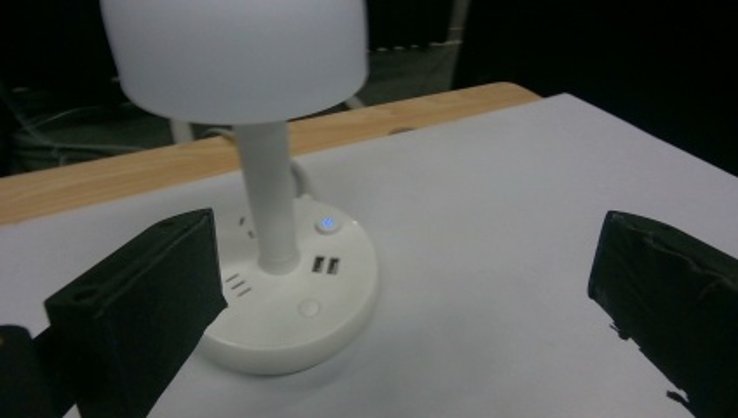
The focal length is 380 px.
camera range to the surface at column 535, row 253:
28.2 centimetres
the surface at column 293, row 67-the surface at column 63, row 119 closer to camera:
the surface at column 293, row 67
the surface at column 350, row 316 distance to camera:
19.9 centimetres
the surface at column 72, row 202 distance to camera:
31.8 centimetres
more distant: the surface at column 127, row 136 or the surface at column 430, row 335:
the surface at column 127, row 136
